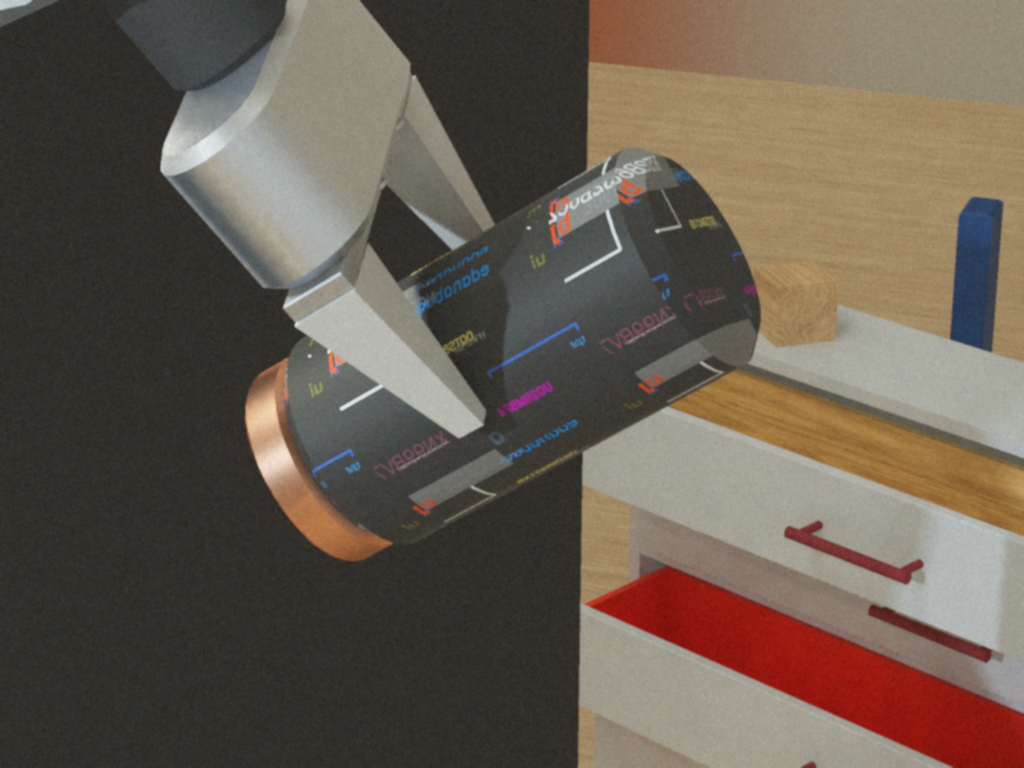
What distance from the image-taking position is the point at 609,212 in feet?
2.403

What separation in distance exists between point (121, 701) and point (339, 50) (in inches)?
14.86

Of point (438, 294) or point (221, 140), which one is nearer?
point (221, 140)

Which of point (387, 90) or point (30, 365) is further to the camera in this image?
point (30, 365)

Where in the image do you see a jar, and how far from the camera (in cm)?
[530, 344], 74.2 cm

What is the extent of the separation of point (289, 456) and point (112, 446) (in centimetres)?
23.4

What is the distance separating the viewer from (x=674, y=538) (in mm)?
2572

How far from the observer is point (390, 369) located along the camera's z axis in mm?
725

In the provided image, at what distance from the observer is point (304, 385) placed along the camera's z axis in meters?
0.777

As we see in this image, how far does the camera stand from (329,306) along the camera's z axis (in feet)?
2.315

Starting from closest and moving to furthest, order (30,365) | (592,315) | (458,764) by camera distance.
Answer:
(592,315) < (30,365) < (458,764)

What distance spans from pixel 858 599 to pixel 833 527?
0.638 feet

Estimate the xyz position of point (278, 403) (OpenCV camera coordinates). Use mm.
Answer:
(-69, 6, 786)

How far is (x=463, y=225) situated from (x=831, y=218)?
13.000ft

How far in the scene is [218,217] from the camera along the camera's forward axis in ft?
2.299

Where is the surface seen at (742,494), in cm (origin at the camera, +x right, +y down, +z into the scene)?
(20.0, 9.6, 231.4)

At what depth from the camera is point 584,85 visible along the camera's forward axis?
1465 millimetres

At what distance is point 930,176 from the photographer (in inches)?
194.60
